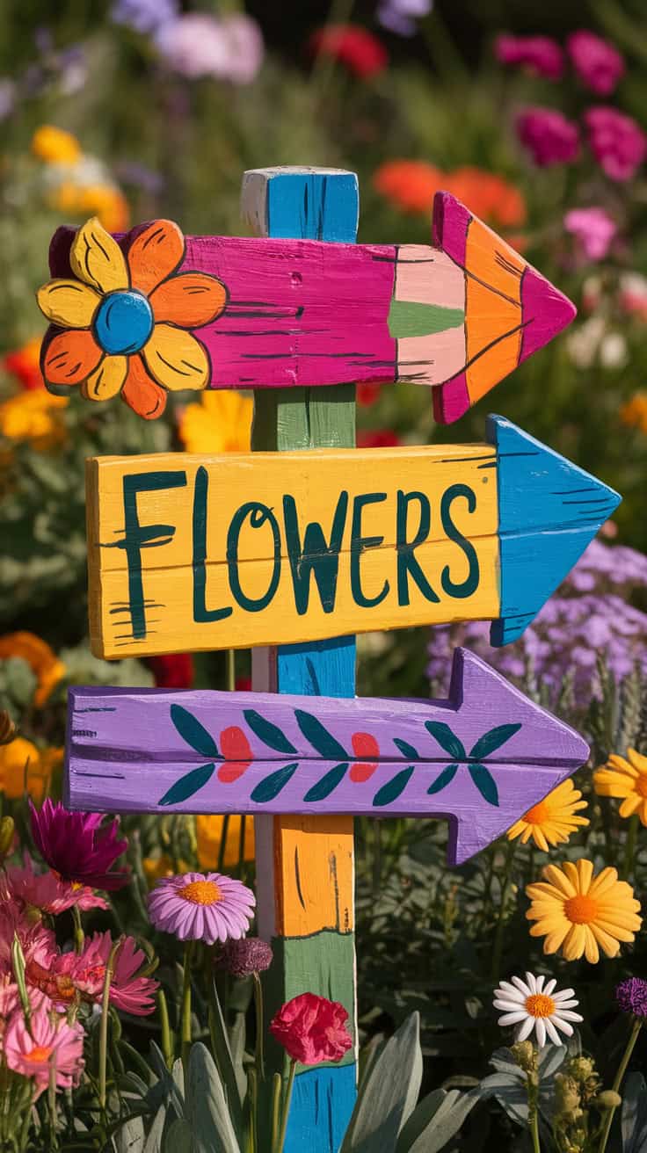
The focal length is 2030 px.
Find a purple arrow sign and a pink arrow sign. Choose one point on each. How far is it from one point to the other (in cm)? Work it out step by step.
Purple arrow sign: pixel (324, 756), depth ≈ 129.5 cm
Pink arrow sign: pixel (292, 310), depth ≈ 125.2 cm
Difference in the image plane ≈ 27.8 cm
Depth difference = 129.5 - 125.2 = 4.3 cm
Distance = sqrt(difference in the image plane^2 + depth difference^2) = sqrt(27.8^2 + 4.3^2) = 28.1 cm
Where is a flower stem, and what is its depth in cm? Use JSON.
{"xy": [187, 1004], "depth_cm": 127.5}
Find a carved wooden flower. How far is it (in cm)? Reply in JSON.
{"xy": [128, 318], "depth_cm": 120.4}
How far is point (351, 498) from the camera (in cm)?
127.5
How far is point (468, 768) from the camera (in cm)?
132.2
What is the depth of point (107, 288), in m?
1.199
